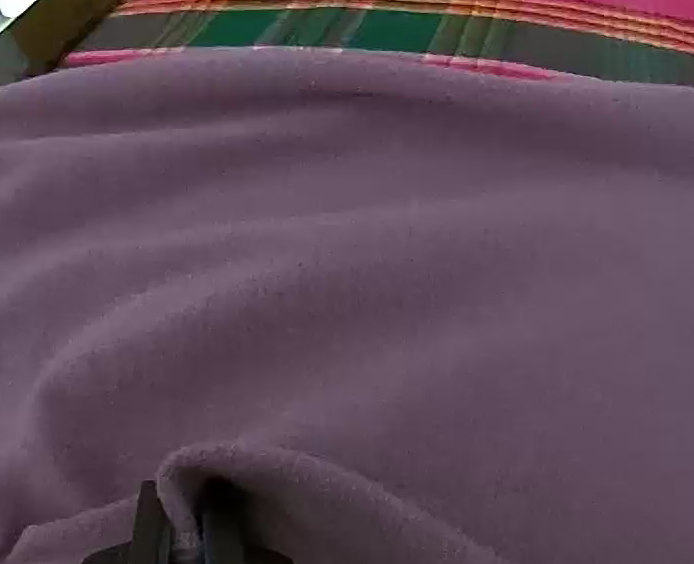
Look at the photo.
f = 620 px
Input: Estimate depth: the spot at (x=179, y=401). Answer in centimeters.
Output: 13.4 centimeters.
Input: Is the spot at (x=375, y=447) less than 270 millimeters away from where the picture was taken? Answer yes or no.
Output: Yes.
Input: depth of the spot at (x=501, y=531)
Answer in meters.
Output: 0.111 meters.
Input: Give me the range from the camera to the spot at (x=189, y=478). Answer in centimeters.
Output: 11.2 centimeters.
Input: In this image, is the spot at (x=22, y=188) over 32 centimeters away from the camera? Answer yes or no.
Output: No.
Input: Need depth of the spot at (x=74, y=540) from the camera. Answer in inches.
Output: 4.4 inches.
